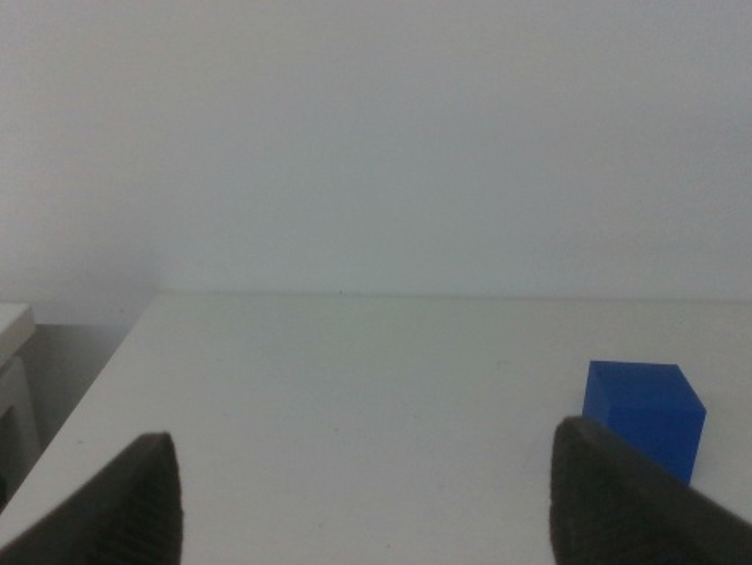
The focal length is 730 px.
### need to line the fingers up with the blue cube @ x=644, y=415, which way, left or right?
right

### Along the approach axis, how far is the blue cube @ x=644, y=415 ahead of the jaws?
around 0.234 m

